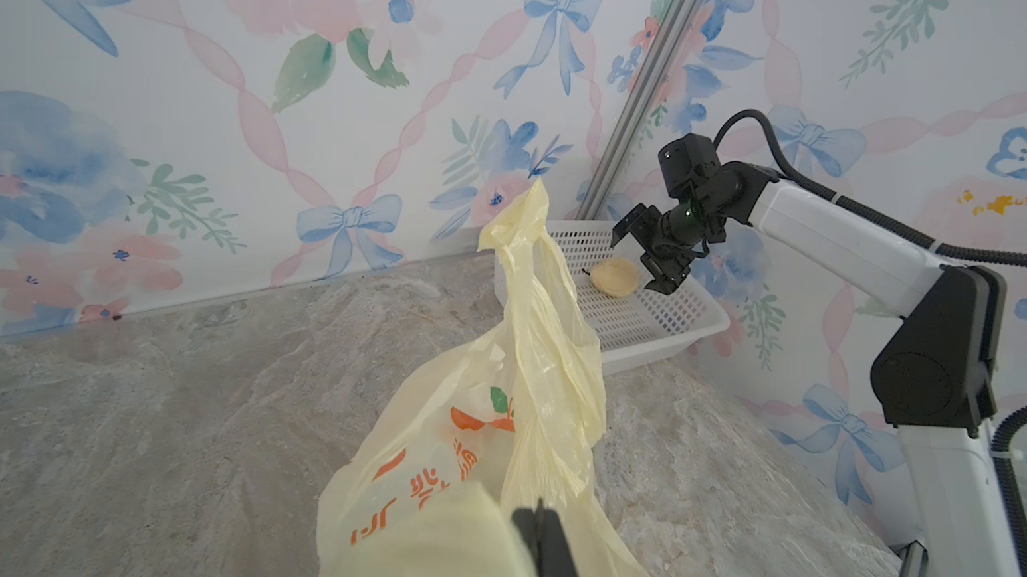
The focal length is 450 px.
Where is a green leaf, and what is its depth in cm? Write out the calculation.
Position in the image: (312, 57)
Endpoints: (287, 106), (322, 37)
Size in the image = √((322 - 287)² + (106 - 37)²) = 77 px
True size ≈ 7.9 cm
Distance = focal length × true size / size in the image = 450 × 7.9 / 77 = 46.2 cm
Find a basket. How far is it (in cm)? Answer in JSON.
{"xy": [645, 325], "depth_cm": 79.1}
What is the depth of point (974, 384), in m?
0.335
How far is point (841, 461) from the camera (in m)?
0.698
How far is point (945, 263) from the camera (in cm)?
36.1
